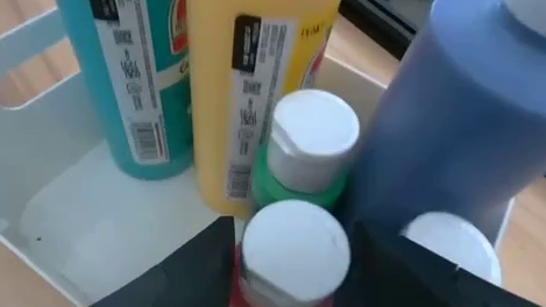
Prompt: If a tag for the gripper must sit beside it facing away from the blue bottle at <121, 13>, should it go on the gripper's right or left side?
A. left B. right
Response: B. right

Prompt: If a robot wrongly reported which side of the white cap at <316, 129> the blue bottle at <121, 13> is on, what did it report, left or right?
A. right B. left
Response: A. right

